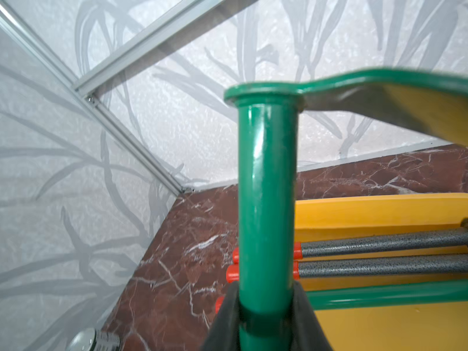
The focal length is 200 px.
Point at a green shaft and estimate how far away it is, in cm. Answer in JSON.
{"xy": [267, 113], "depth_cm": 6.5}
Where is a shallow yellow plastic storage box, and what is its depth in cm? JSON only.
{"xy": [454, 325], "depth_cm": 23.6}
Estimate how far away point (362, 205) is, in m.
0.321
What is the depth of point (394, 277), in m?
0.268
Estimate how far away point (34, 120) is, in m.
0.455
